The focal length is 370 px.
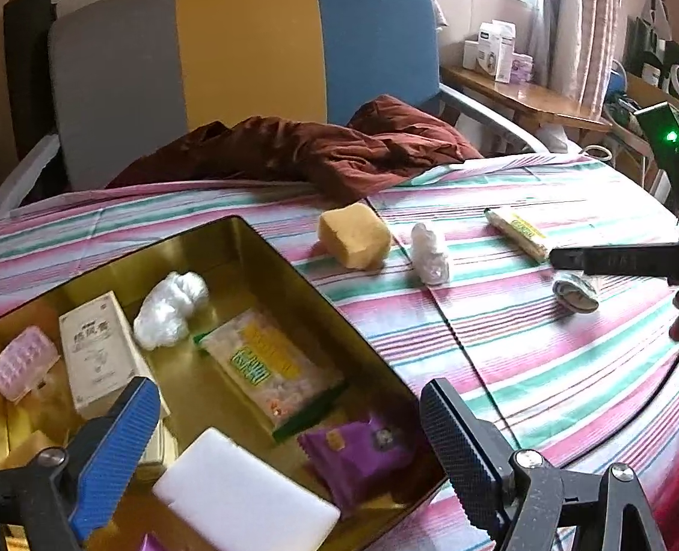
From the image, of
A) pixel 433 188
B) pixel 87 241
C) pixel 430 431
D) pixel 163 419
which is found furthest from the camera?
pixel 433 188

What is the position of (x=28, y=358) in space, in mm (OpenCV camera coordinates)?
(-248, 68, 215)

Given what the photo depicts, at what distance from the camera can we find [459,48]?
49.76 inches

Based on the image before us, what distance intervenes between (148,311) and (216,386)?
0.257ft

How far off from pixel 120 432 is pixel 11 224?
1.839 feet

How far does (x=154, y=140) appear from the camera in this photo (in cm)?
84.3

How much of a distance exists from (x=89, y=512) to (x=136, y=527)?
6.66 inches

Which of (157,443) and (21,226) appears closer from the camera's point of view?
(157,443)

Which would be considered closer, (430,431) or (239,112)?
(430,431)

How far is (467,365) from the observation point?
28.1 centimetres

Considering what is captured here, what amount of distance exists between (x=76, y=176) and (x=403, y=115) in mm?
872

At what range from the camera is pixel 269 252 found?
292mm

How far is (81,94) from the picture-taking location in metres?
0.711

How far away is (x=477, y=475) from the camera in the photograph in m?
0.076

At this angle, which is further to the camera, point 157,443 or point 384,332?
point 384,332

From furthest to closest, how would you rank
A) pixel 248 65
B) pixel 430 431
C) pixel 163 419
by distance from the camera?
pixel 248 65 > pixel 163 419 > pixel 430 431

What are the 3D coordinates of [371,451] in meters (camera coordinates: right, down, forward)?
(0.020, 0.097, 0.188)

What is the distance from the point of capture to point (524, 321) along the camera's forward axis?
32.5cm

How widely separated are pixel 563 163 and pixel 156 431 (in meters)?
0.803

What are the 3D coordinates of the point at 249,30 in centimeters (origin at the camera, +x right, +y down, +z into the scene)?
(-21.0, -63.4, 78.1)

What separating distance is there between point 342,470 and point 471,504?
0.415ft

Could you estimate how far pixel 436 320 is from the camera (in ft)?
1.036

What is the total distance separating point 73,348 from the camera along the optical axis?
0.670 feet
